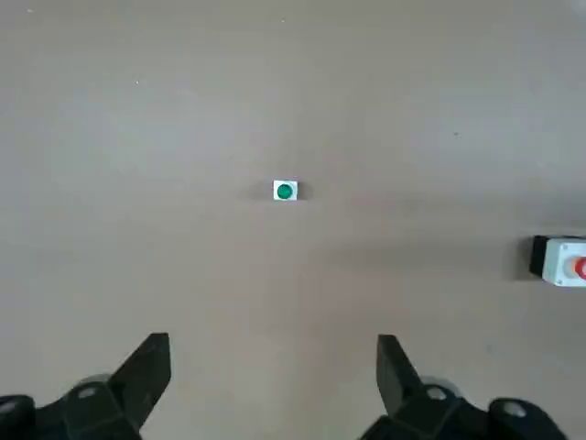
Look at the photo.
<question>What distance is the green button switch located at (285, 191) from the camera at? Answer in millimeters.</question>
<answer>556 millimeters.</answer>
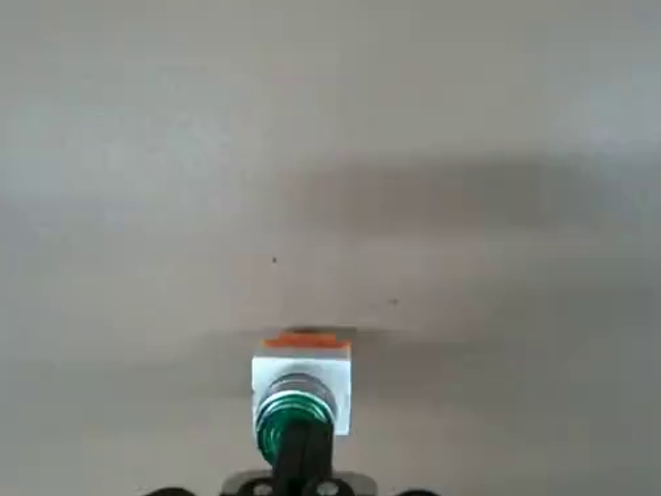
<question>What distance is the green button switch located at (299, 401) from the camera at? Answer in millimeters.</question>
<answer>167 millimeters.</answer>
